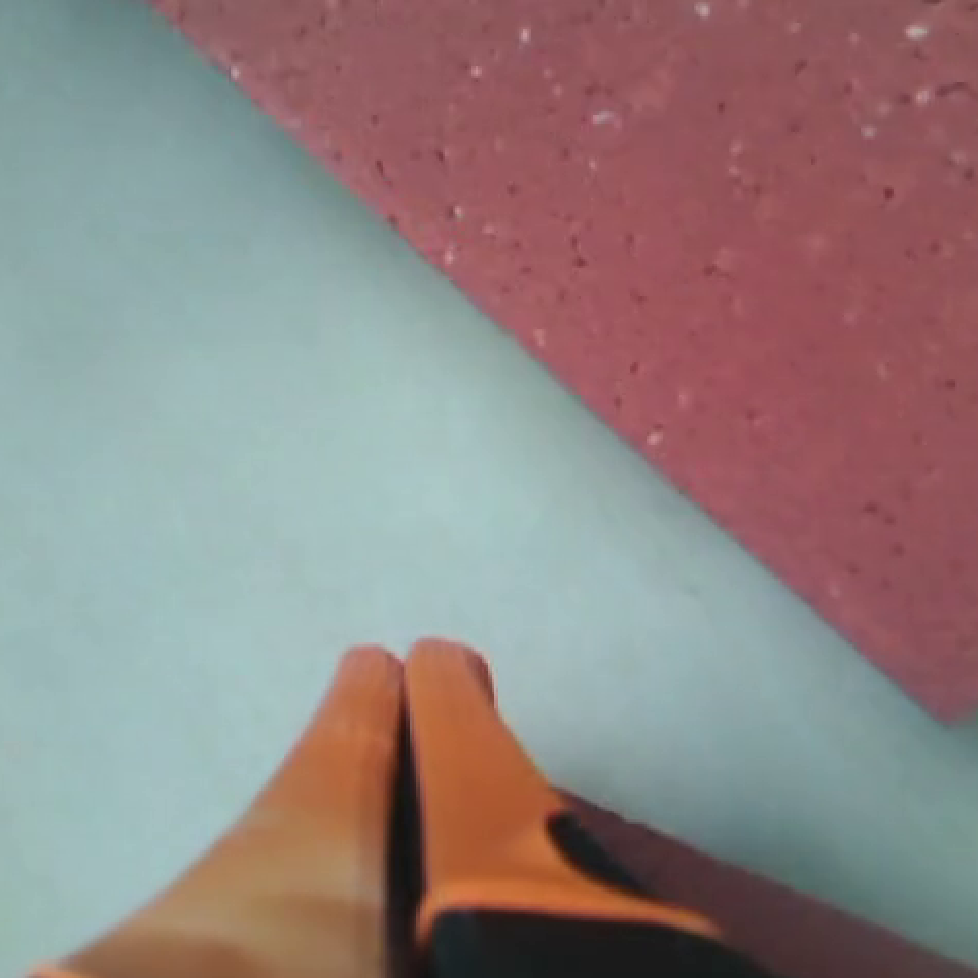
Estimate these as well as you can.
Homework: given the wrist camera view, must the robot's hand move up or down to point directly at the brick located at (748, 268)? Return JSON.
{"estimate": "up"}
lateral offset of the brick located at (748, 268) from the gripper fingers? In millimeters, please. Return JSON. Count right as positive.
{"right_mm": 45}
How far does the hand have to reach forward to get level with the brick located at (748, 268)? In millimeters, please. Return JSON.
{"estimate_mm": 31}
